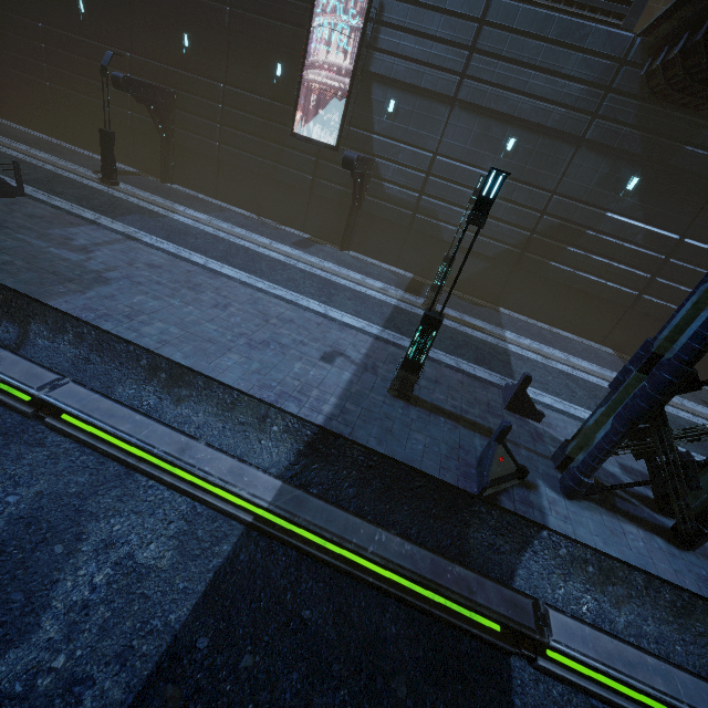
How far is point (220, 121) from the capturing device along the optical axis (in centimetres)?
1992

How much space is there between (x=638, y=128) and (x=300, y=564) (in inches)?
814

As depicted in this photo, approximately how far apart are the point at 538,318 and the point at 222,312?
16.8m

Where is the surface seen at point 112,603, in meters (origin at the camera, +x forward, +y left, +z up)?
(5.09, 3.48, -3.59)

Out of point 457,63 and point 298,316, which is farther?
point 457,63

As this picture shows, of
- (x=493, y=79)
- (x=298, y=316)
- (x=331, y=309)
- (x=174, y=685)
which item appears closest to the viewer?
(x=174, y=685)

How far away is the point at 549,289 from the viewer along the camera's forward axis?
18828 mm

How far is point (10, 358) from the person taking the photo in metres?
7.36

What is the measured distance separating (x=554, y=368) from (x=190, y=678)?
14.7 meters

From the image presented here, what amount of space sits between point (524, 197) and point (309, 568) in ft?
59.9

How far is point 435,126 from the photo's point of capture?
56.6 ft

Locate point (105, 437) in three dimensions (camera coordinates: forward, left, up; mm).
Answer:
(7035, 4936, -1660)

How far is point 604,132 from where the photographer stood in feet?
50.5

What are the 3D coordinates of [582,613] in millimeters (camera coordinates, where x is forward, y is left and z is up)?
(6793, -4384, -4978)

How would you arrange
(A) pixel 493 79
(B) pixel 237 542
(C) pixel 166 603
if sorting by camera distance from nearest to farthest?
1. (C) pixel 166 603
2. (B) pixel 237 542
3. (A) pixel 493 79

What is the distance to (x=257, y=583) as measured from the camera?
583 centimetres

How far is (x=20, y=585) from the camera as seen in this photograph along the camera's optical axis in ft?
16.3

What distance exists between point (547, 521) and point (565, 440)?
2.34 meters

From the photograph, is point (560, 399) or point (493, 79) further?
point (493, 79)

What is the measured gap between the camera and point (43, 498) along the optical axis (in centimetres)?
599

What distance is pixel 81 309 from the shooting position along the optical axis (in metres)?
8.85

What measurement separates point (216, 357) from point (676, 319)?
9804mm

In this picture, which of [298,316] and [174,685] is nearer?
[174,685]
